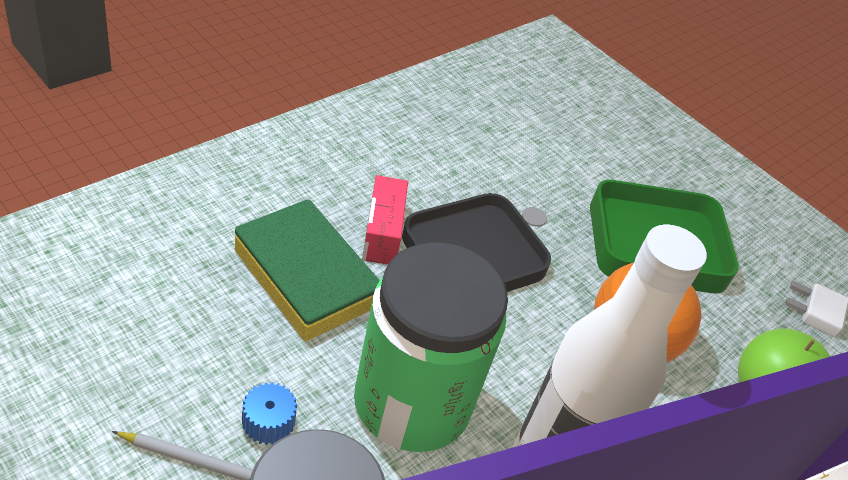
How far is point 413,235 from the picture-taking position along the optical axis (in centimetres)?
72.3

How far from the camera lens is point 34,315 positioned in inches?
24.16

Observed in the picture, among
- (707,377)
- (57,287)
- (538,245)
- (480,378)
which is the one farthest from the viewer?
(538,245)

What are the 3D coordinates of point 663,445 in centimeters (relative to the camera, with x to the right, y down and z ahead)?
(12.0, 10.3, 44.6)

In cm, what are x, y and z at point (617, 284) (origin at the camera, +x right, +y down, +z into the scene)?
(14.1, 3.2, 64.6)

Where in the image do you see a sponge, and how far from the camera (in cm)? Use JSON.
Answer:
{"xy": [306, 268], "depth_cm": 65.0}

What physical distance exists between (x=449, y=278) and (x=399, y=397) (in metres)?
0.08

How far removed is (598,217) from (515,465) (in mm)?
389

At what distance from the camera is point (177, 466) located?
0.56 m

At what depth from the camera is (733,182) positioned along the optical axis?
84.6 centimetres

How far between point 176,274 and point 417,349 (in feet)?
0.77

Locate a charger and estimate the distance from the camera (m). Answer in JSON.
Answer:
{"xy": [821, 308], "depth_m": 0.730}

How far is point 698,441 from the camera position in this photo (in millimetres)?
462

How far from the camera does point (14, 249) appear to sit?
64.9 centimetres

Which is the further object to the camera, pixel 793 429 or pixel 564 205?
pixel 564 205

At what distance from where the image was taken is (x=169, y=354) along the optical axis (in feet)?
2.00

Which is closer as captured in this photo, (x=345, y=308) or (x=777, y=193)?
(x=345, y=308)

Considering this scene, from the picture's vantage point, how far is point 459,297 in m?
0.52

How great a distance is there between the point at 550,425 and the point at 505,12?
7.543 ft
